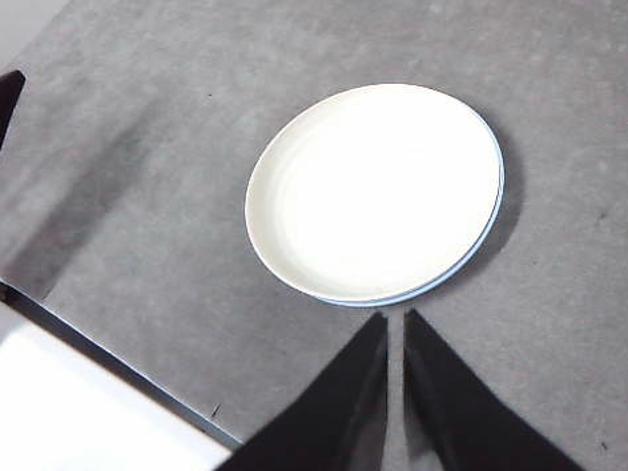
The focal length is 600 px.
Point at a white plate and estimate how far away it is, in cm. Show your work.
Position in the image: (374, 190)
Edge pixels: (246, 195), (502, 195)
Size in pixels = 502 − 246 = 256 px
True size ≈ 21.1 cm
Depth = focal length × true size ÷ size in pixels = 600 × 21.1 ÷ 256 = 49.5 cm
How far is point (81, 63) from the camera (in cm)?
71.0
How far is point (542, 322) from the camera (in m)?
0.402
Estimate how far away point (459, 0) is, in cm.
58.8
